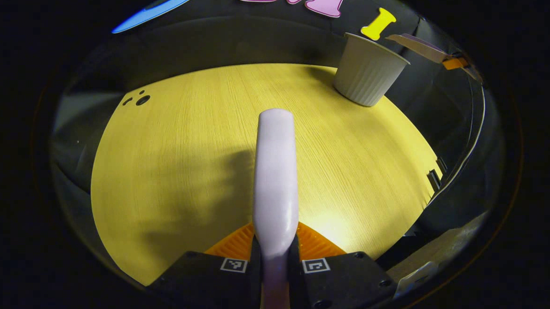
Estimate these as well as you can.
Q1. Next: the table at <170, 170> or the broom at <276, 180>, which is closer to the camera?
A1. The broom, I think.

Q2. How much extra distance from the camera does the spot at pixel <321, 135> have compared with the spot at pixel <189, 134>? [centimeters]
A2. 4.0 centimetres farther.

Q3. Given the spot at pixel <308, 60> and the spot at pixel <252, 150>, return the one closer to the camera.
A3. The spot at pixel <252, 150> is closest.

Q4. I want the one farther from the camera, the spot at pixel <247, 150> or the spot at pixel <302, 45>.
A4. My answer is the spot at pixel <302, 45>.

